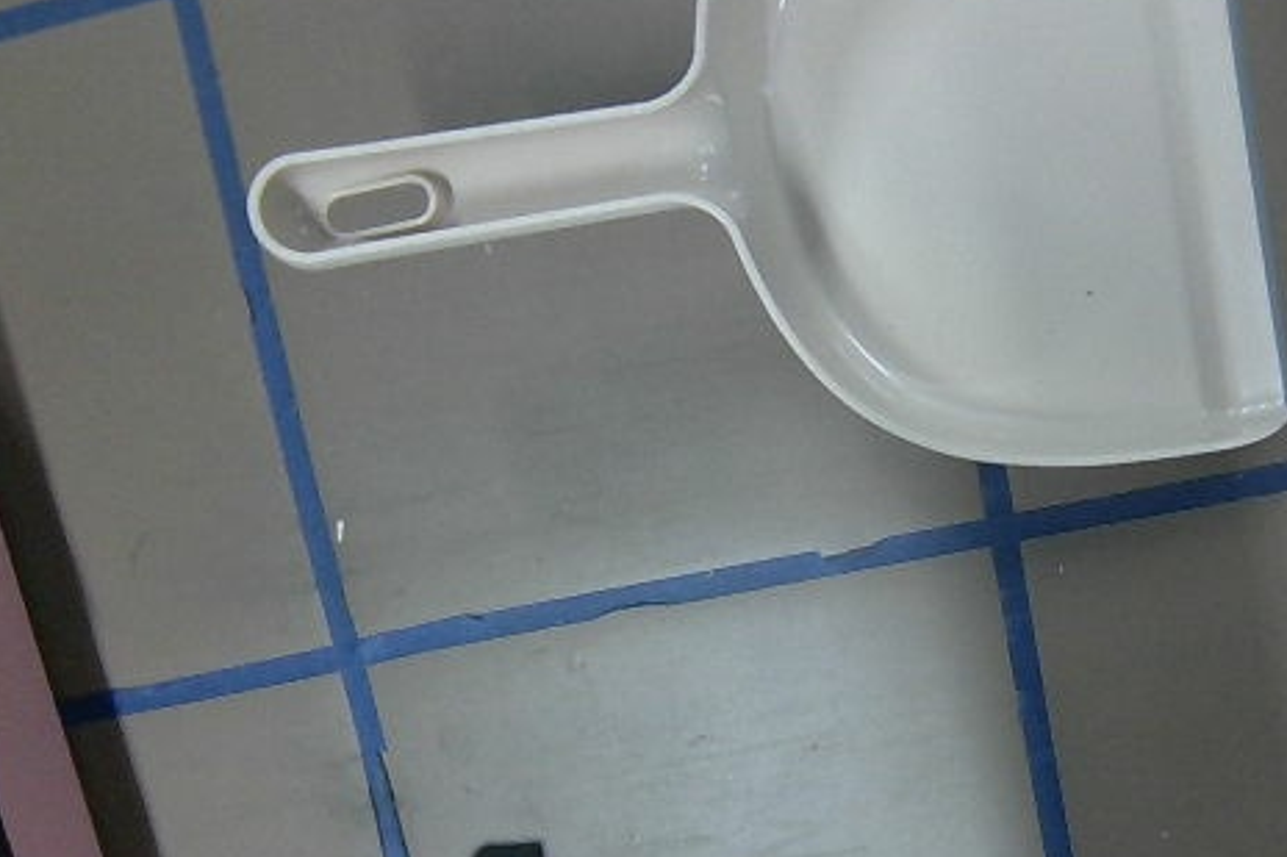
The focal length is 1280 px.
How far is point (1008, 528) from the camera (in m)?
0.441
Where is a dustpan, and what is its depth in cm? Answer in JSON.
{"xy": [1016, 195], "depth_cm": 41.7}
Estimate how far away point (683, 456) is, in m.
0.450
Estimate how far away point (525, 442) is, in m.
0.454
